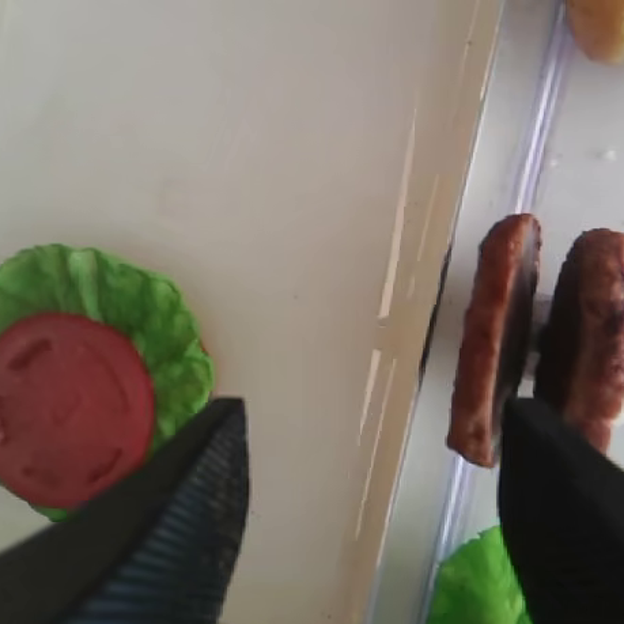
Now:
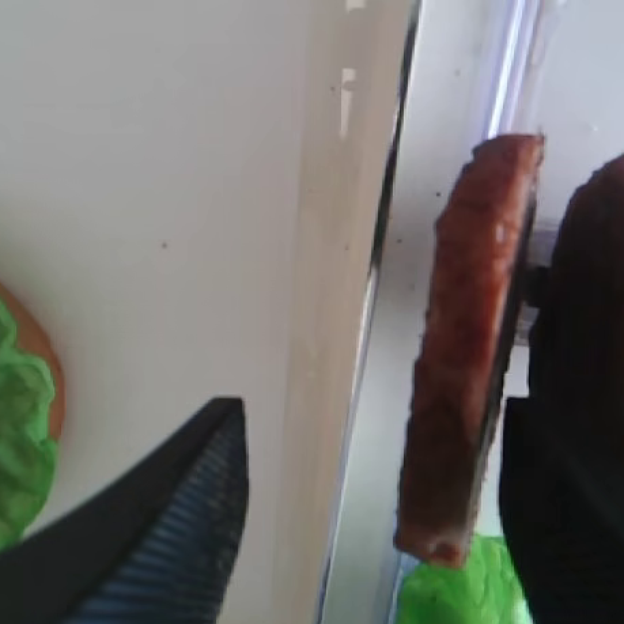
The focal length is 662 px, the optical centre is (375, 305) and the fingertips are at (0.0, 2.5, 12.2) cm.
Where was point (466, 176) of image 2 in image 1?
[491, 233]
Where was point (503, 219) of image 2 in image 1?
[509, 249]
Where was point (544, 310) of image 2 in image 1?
[544, 355]
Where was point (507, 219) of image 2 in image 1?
[511, 248]
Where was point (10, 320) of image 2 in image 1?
[197, 330]
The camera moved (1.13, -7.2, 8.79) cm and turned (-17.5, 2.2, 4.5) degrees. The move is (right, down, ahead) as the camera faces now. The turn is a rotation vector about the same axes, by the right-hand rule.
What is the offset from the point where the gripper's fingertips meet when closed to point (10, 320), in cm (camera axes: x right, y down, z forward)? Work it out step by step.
Match in image 1: (197, 330)
Lens distortion: small
With the camera's turn undone = (197, 330) rotated by (17.5, -2.2, -4.5) degrees = (157, 139)
Disparity in y = 139 - 320 = -181 px
Pixels from centre = 139 - 305 = -166 px
Depth = (focal length * move down - pixels from centre * move ahead) / disparity = (662 * (-7.2) - (-166) * 8.79) / (-181) = (-4766.4 - (-1459.14)) / (-181) = -3307.26 / (-181) = 18.3 cm
Right of the camera = (x - centre x) * depth / focal length = (10 - 375) * 18.3 / 662 = -10.1 cm
Down from the camera = (y - centre y) * depth / focal length = (320 - 305) * 18.3 / 662 = 0.4 cm
Offset = (right, down, depth) - fingertips = (-10.1, 0.4, 18.3) - (0.0, 2.5, 12.2) = (-10.1, -2.1, 6.1) cm
Would closing now pinch that exact spot? no
